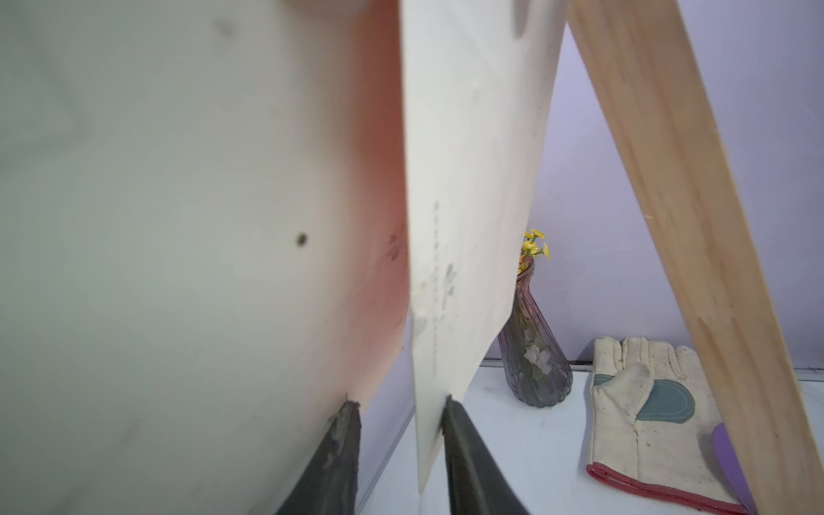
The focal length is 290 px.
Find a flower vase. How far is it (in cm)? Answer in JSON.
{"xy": [536, 365], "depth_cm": 43.7}
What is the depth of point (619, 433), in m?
0.361
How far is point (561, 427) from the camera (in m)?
0.415
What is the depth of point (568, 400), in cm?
44.7
